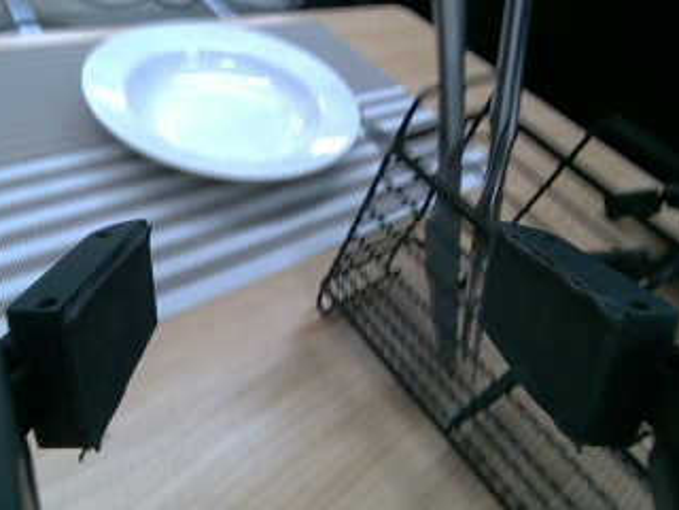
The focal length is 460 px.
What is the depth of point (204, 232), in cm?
30.2
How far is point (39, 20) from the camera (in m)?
1.632
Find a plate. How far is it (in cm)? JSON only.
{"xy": [213, 96], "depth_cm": 39.2}
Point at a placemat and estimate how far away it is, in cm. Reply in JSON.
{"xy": [13, 175], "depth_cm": 29.8}
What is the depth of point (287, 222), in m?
0.324
